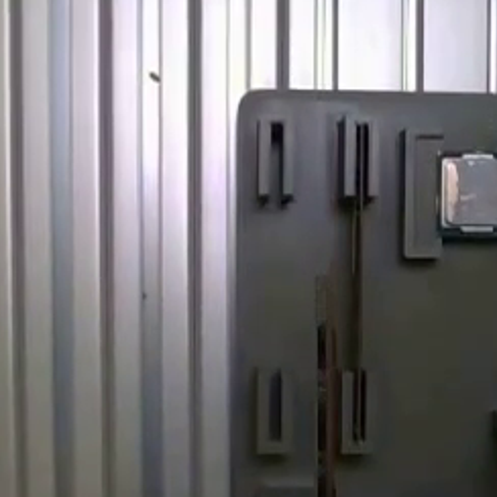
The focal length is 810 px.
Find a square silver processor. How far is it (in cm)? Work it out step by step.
Pixel: (479, 180)
Edges: (477, 153), (477, 235)
Size in pixels = 235 - 153 = 82 px
Actual size ≈ 3.5 cm
Distance from the camera = focal length * actual size / size in pixels = 810 * 3.5 / 82 = 34.6 cm
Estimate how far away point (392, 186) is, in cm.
35.6
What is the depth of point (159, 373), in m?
0.37
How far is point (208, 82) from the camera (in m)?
0.36
